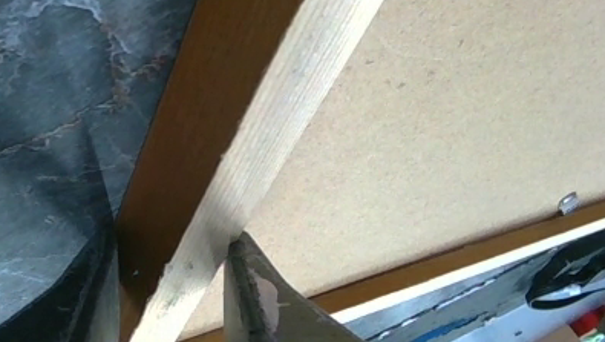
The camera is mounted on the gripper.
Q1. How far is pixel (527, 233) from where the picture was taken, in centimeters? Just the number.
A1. 30.0

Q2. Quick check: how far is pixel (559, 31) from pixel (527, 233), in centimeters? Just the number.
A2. 15.1

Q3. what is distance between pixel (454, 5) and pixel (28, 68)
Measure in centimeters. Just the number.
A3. 8.2

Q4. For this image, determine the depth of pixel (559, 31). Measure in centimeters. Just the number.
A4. 16.5

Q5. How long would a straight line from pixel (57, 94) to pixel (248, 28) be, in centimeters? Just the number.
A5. 3.3

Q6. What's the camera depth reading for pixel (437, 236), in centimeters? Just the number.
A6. 25.2

